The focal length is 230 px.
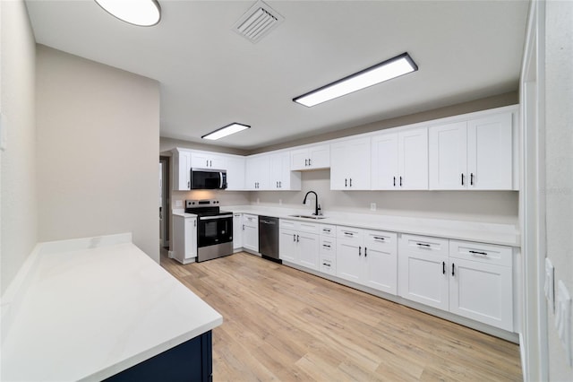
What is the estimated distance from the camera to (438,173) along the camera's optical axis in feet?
9.21

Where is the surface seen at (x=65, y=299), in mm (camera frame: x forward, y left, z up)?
(1039, 1004, -495)

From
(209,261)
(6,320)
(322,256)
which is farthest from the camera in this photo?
(209,261)

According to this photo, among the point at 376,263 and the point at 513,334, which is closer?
the point at 513,334

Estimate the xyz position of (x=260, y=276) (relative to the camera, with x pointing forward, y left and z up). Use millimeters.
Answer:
(3719, 430, -1392)

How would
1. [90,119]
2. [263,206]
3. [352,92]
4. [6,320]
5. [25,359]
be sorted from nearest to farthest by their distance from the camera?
[25,359] → [6,320] → [90,119] → [352,92] → [263,206]

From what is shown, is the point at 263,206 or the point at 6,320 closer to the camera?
the point at 6,320

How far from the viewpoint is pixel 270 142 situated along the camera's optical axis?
5.33 metres

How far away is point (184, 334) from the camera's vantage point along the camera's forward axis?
808mm

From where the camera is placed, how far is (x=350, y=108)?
10.2ft

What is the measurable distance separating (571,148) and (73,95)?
2.87 metres

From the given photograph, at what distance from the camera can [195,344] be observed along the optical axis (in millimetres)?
870

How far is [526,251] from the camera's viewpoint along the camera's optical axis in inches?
64.4

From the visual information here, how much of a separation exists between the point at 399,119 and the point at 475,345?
282 centimetres

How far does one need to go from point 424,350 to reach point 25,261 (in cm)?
301

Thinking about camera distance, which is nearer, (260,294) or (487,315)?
(487,315)

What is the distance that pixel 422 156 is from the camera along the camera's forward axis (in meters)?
2.94

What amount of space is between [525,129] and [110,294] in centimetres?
288

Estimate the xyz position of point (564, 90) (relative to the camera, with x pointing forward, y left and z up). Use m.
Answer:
(0.52, -0.64, 0.23)

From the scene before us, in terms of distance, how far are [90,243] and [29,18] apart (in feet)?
5.41

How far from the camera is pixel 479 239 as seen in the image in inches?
88.7

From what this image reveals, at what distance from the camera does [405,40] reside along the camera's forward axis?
1.74 m

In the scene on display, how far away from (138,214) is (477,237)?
3424 millimetres
